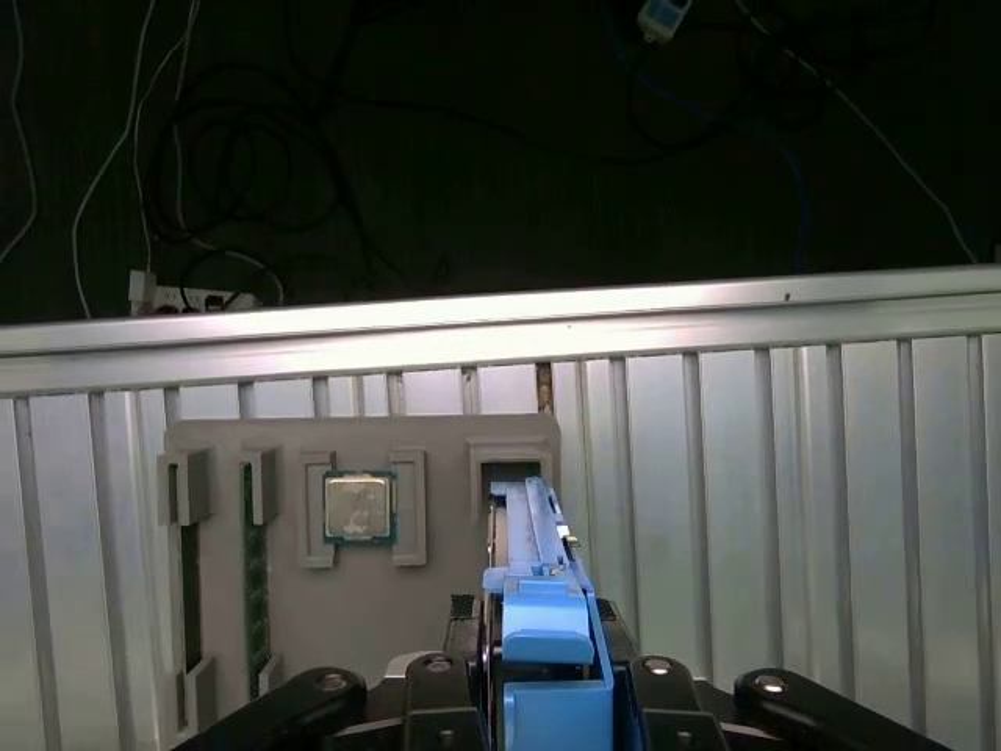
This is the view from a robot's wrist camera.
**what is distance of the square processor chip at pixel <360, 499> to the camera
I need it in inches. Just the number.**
12.3

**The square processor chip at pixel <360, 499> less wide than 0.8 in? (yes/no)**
No

